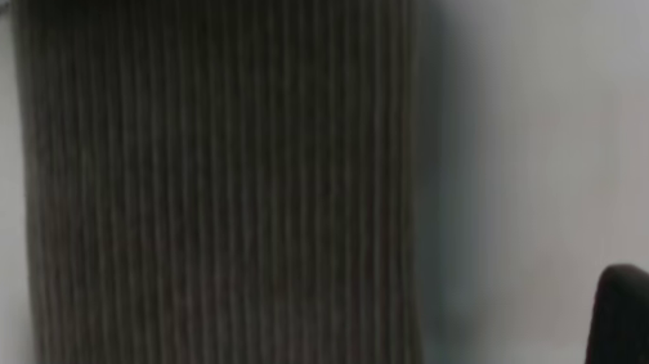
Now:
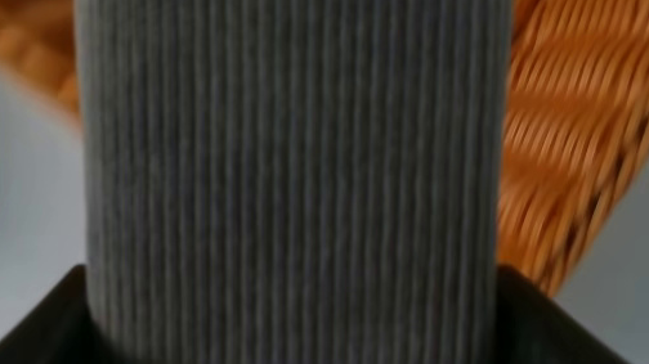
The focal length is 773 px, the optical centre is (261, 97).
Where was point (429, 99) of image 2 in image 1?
moved
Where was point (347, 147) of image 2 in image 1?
moved
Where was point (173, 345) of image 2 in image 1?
moved
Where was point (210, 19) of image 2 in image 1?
moved
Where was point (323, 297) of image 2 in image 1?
moved
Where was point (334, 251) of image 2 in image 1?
moved
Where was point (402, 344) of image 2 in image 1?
on the gripper
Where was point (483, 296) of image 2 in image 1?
on the gripper
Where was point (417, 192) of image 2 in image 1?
moved
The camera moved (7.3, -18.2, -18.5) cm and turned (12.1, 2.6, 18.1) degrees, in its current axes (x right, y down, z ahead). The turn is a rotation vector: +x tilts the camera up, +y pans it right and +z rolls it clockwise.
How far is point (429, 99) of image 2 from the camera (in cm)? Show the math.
Same point in image 1: it moved, so can't triangulate
Depth ≈ 8.1 cm
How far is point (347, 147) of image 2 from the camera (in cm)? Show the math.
Same point in image 1: it moved, so can't triangulate
Depth ≈ 8.2 cm
